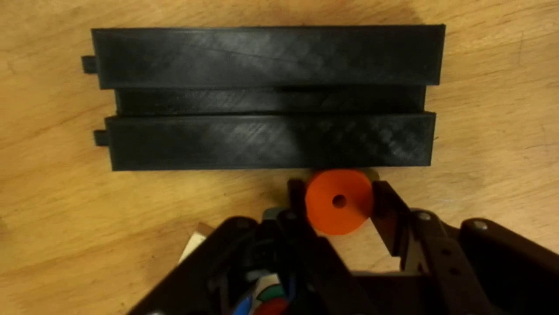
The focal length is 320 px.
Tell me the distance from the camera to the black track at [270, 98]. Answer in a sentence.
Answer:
The depth of the black track at [270, 98] is 0.153 m.
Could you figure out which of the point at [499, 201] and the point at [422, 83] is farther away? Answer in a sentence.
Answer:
Measured from the camera, the farther of the point at [499, 201] and the point at [422, 83] is the point at [499, 201].
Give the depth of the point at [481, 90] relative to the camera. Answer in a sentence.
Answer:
Looking through the camera, the point at [481, 90] is about 0.158 m away.
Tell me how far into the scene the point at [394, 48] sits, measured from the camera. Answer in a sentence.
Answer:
The z-distance from the camera to the point at [394, 48] is 0.138 m.
